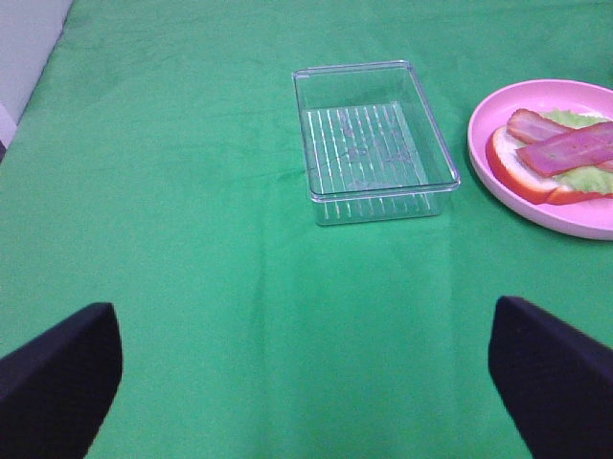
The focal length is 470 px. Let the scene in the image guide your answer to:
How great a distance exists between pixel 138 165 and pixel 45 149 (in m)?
0.11

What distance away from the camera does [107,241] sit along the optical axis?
17.37 inches

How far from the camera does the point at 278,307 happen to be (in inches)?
15.56

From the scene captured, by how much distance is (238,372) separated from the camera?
0.36 meters

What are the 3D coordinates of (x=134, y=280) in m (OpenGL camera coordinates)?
(-0.148, -0.063, -0.415)

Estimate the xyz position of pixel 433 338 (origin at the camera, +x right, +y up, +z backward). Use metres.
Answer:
(0.102, -0.103, -0.375)

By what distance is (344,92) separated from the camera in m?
0.55

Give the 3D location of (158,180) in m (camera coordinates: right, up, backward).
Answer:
(-0.151, 0.029, -0.490)

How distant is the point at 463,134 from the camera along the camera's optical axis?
524 millimetres

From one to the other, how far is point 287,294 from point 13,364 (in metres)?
0.32

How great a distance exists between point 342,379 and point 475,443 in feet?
0.33

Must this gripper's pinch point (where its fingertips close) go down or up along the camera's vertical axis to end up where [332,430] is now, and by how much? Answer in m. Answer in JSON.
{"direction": "down", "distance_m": 0.125}

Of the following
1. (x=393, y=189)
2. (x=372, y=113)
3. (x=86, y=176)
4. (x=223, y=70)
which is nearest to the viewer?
(x=393, y=189)

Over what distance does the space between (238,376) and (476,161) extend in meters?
0.30

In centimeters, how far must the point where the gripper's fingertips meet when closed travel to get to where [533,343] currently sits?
5.2

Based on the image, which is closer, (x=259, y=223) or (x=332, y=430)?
(x=332, y=430)

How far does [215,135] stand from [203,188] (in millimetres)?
80

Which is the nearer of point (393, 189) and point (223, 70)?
point (393, 189)

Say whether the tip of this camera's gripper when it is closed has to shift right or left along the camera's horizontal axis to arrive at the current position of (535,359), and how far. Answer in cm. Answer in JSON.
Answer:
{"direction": "right", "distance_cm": 4.9}

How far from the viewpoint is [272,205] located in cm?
46.5

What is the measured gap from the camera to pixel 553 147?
1.520ft

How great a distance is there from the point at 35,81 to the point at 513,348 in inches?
25.43

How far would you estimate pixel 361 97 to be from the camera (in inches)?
21.74

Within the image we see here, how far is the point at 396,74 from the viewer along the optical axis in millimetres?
534

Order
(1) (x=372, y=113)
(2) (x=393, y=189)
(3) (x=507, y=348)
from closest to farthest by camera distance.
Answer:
(3) (x=507, y=348) < (2) (x=393, y=189) < (1) (x=372, y=113)

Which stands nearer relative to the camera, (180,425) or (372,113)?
(180,425)

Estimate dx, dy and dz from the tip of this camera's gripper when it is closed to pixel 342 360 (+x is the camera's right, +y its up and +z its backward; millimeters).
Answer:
(29, -85, -245)
